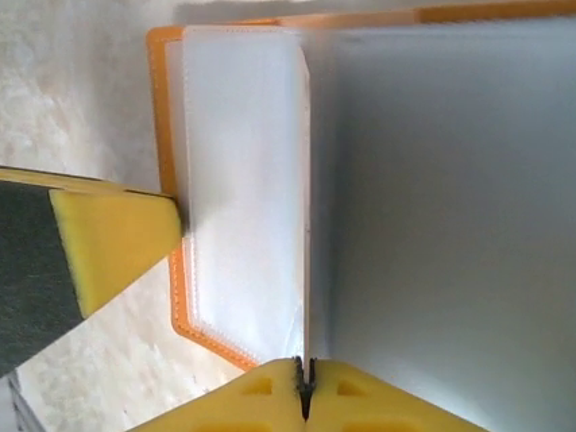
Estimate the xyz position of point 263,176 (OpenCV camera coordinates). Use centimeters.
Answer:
(-0.6, -1.0, 13.8)

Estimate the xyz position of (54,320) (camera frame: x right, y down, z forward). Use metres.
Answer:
(-0.061, 0.027, 0.142)

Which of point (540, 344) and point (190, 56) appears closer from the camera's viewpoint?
point (540, 344)

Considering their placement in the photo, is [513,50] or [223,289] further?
[223,289]

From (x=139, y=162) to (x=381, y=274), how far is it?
0.439ft

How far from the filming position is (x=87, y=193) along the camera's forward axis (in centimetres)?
14.3

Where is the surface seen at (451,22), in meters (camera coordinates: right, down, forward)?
(0.030, -0.035, 0.094)

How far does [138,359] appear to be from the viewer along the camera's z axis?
27.0 cm

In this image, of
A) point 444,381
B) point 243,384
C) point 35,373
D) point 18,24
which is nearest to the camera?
point 243,384

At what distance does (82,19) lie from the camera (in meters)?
0.234

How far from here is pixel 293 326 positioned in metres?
0.141

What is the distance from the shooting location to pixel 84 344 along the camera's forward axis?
345 mm

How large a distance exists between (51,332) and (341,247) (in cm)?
8.0

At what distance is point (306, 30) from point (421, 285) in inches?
2.47

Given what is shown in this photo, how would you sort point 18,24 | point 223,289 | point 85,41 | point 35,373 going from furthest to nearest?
point 35,373
point 18,24
point 85,41
point 223,289

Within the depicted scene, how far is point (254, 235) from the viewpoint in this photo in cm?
14.6

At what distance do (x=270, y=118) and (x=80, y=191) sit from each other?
0.181 ft

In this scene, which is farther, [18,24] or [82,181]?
[18,24]

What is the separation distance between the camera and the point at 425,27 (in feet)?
0.317

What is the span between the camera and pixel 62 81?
273 millimetres

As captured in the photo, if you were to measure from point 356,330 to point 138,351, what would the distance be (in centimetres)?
17.1

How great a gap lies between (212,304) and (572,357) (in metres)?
0.111

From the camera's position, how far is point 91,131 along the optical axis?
0.835 ft
